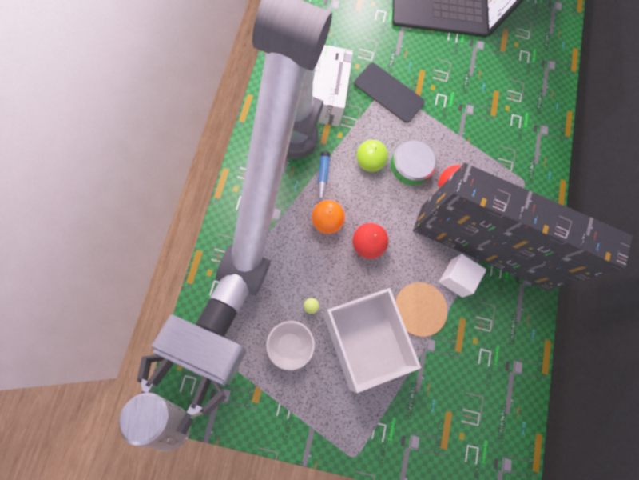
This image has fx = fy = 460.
the camera and the marker at (323, 173) more than 370 millimeters apart? True or false? true
Which is further into the scene, the phone at (389, 92) or the can at (152, 423)? Of the phone at (389, 92) and the can at (152, 423), the one sitting further away is the phone.
Estimate how far the marker at (323, 173) lies from the phone at (389, 92) in the physical scene. I need it in mm. A straight line from the phone at (389, 92) to the marker at (323, 173) would be 235 millimeters long.
Identify whichever of pixel (527, 358) and pixel (426, 1) lies farther from the camera. Depth comparison of pixel (527, 358) and pixel (426, 1): the farther is pixel (426, 1).
How far off is the box at (332, 83) from whoever took this picture? I need it in mm. Along the camera's viewing axis, the box at (332, 83) is 860 millimeters out.
Which of these is closer to the viewer: pixel (145, 442) or pixel (168, 287)? Measured from the camera, the closer of pixel (145, 442) and pixel (168, 287) is pixel (145, 442).
Give me the depth of pixel (244, 34). I need it in mm. From where the picture was taken, pixel (244, 34) is about 1794 millimeters away.
